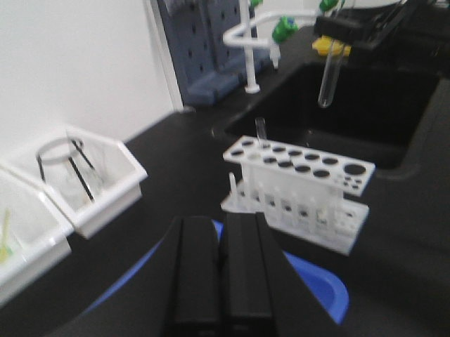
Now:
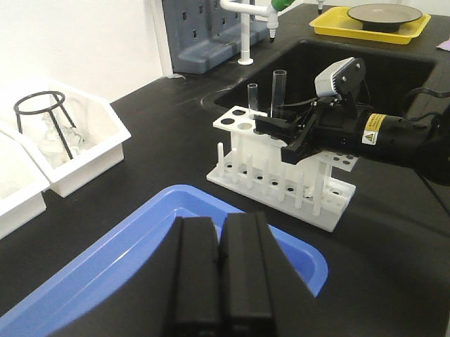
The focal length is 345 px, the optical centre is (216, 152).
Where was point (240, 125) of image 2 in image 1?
[249, 156]
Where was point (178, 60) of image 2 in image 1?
[187, 94]
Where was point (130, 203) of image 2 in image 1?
[149, 239]
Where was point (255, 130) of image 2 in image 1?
[264, 160]
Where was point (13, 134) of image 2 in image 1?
[35, 181]
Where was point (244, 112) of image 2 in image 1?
[253, 143]
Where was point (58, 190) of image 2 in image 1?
[81, 233]
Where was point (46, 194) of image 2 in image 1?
[71, 237]
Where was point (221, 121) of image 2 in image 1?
[231, 154]
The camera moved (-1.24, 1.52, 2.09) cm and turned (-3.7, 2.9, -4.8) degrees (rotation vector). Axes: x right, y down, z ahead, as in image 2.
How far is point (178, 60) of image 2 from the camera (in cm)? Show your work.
Same point in image 1: (187, 94)
Lens distortion: small
With the camera's turn undone = (187, 94) rotated by (3.7, -2.9, 4.8) degrees = (175, 67)
Shift in y = 67 - 60 = 7 px, too small to triangulate
Depth by eye ≈ 93.9 cm
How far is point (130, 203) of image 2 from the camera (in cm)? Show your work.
Same point in image 1: (149, 239)
Lens distortion: small
With the camera's turn undone = (149, 239) rotated by (3.7, -2.9, 4.8) degrees = (126, 210)
Shift in y = 210 - 203 = 7 px, too small to triangulate
Depth by eye ≈ 55.5 cm
